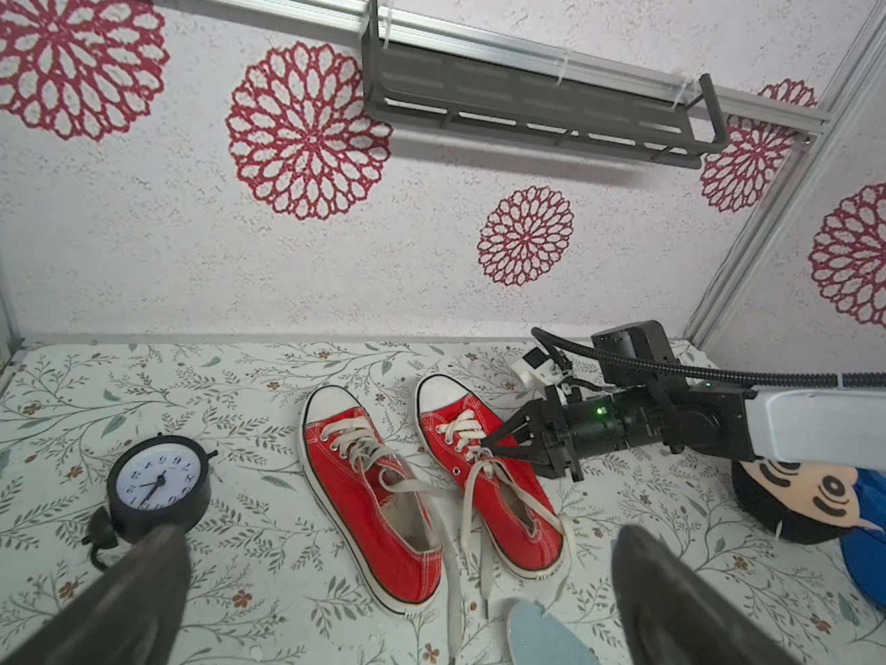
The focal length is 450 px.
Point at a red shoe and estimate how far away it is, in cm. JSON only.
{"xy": [367, 489], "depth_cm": 43.6}
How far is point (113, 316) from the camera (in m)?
0.594
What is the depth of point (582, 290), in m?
0.815
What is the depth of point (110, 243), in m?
0.550
